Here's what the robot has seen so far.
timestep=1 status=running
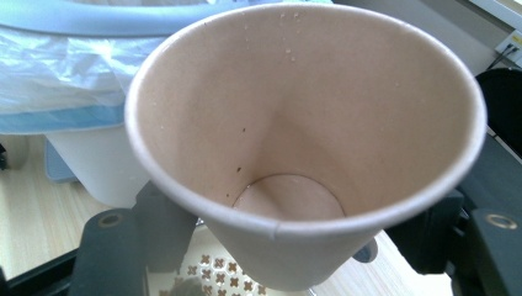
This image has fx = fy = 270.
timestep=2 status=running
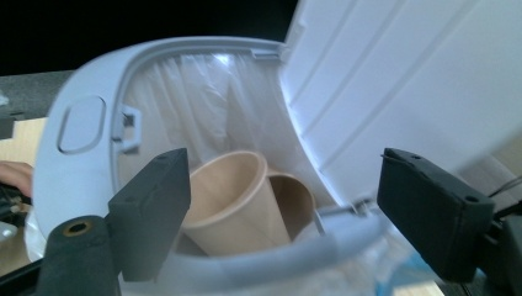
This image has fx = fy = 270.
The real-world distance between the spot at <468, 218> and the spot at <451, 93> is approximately 6.9 centimetres.
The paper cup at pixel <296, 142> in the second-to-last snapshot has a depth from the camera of 14.0 centimetres.
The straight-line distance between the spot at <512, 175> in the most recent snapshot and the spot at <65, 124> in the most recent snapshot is 168.7 centimetres.
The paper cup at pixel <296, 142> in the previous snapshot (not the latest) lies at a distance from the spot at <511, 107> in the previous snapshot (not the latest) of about 81.7 centimetres.
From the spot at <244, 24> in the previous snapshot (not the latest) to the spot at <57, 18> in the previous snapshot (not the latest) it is 10.0 centimetres.
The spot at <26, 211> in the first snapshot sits 29.4 centimetres from the camera.
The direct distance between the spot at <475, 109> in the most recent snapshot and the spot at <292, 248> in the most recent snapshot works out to 9.3 centimetres.
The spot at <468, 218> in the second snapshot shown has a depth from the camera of 6.3 centimetres.
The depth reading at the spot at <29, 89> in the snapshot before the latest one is 13.7 centimetres.
